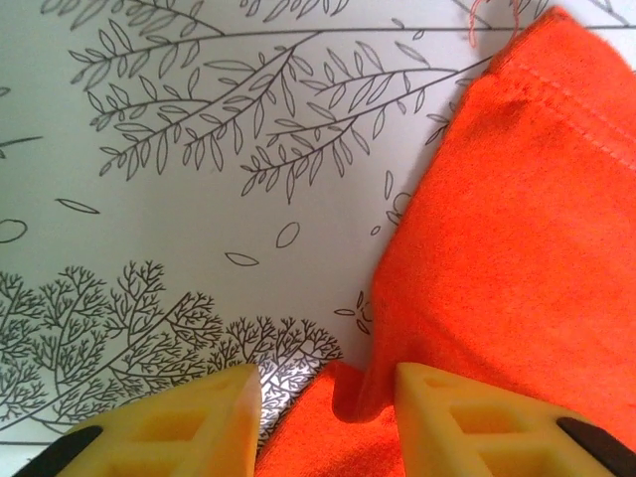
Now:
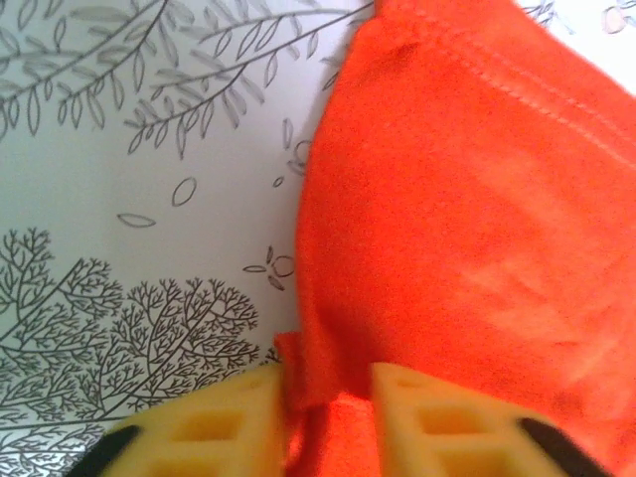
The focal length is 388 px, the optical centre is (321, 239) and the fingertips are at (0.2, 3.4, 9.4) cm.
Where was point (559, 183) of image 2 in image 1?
out of view
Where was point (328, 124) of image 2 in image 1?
[428, 177]
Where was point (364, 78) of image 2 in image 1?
[469, 131]
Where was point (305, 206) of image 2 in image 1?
[394, 251]
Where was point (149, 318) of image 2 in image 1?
[243, 352]
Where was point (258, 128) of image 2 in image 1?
[362, 178]
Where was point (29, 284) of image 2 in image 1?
[140, 313]
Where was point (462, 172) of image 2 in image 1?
[554, 229]
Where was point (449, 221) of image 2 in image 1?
[534, 274]
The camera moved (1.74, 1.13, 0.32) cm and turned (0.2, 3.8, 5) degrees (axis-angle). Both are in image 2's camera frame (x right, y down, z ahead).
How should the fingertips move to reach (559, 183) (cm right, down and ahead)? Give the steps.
Same point in image 1: out of view, so can't triangulate
Estimated depth ≈ 11.6 cm
Right of the camera = (x - centre x) · depth / focal length = (559 - 321) · 11.6 / 388 = 7.1 cm
Down from the camera = (y - centre y) · depth / focal length = (183 - 239) · 11.6 / 388 = -1.7 cm
Offset = (right, down, depth) - fingertips = (7.1, -1.7, 11.6) - (0.2, 3.4, 9.4) = (6.9, -5.1, 2.2) cm
Would the fingertips close on that exact spot? no
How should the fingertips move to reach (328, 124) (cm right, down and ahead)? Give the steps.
Same point in image 1: (428, 177)
Lens distortion: small
Without the rotation = (428, 177) rotated by (-0.2, -3.8, -5) degrees = (395, 171)
Disparity in x = 395 - 328 = 67 px
Pixels from centre = 395 - 321 = 74 px
Depth = (focal length · move right - pixels from centre · move ahead) / disparity = (388 · 1.74 - 74 · 0.32) / 67 = (675.12 - 23.68) / 67 = 651.44 / 67 = 9.7 cm
Right of the camera = (x - centre x) · depth / focal length = (328 - 321) · 9.7 / 388 = 0.2 cm
Down from the camera = (y - centre y) · depth / focal length = (124 - 239) · 9.7 / 388 = -2.9 cm
Offset = (right, down, depth) - fingertips = (0.2, -2.9, 9.7) - (0.2, 3.4, 9.4) = (0.0, -6.3, 0.3) cm
Would the fingertips close on that exact spot? no
